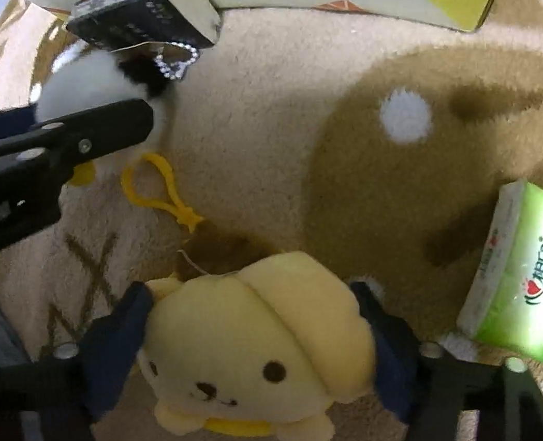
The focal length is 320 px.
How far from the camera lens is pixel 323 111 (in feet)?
0.390

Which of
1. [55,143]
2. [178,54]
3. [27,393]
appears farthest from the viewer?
[178,54]

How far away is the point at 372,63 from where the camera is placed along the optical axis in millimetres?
113

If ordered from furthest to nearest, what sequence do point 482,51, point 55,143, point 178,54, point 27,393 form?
1. point 178,54
2. point 482,51
3. point 55,143
4. point 27,393

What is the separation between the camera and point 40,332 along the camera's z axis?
16.5cm

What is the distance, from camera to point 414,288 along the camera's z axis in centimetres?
10.8

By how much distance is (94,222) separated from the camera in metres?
0.151

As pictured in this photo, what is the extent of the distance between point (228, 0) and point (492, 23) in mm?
124

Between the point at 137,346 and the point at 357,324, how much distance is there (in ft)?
0.224

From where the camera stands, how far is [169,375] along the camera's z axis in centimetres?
9.6

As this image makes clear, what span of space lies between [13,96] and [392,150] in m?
0.282

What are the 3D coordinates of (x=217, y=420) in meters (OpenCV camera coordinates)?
(-0.019, 0.076, 0.103)

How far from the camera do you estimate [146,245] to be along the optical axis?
140 mm

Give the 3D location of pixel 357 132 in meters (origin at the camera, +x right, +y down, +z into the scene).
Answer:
(0.033, -0.033, 0.115)

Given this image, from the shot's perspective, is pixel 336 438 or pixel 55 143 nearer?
pixel 55 143

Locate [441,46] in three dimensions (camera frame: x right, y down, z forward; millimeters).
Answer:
(72, -70, 104)

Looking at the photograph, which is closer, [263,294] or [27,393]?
[27,393]

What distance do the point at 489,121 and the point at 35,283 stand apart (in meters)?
0.262

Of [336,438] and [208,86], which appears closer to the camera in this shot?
[336,438]

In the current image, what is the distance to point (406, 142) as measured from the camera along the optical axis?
0.360 feet

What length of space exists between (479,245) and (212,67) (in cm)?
13.6

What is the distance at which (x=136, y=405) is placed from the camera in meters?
0.140

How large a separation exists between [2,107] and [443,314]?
0.339m
